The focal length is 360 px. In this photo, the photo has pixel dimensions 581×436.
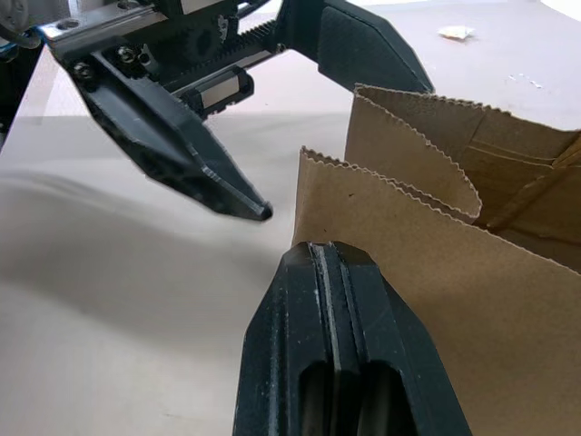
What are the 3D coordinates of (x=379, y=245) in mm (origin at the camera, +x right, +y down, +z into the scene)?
(23, 7, 89)

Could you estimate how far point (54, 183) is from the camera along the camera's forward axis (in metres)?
0.266

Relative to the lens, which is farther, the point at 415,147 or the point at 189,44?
the point at 189,44

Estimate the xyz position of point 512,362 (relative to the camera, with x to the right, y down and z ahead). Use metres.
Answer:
(0.057, 0.037, 0.088)

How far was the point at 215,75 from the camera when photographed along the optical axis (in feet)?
0.519

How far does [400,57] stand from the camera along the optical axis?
0.130m

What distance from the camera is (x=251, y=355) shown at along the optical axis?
0.061 metres

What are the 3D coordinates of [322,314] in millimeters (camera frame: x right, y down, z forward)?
(6, 17, 63)

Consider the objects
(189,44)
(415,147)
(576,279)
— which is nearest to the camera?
(576,279)

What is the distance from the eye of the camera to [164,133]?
0.332 feet

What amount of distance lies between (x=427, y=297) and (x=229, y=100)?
4.86 inches

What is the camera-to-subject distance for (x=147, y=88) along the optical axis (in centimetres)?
10.6

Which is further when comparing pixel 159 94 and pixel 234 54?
pixel 234 54

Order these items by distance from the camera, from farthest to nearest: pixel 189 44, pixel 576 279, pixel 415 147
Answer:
1. pixel 189 44
2. pixel 415 147
3. pixel 576 279

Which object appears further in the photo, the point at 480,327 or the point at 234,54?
the point at 234,54

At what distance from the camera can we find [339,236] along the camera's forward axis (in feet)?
0.308

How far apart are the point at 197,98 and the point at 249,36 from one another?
41 millimetres

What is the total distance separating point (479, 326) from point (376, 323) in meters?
0.043

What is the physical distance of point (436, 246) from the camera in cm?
8.4

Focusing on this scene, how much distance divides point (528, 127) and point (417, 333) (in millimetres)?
94

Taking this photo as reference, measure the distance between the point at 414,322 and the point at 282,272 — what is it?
2.8 centimetres

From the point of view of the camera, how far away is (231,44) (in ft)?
0.527
